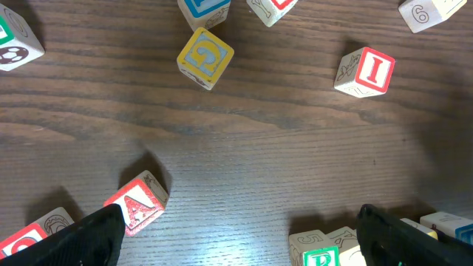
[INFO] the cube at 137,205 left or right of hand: Left.
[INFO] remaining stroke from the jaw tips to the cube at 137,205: 5.3 cm.
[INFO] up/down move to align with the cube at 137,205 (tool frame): 4.2 cm down.
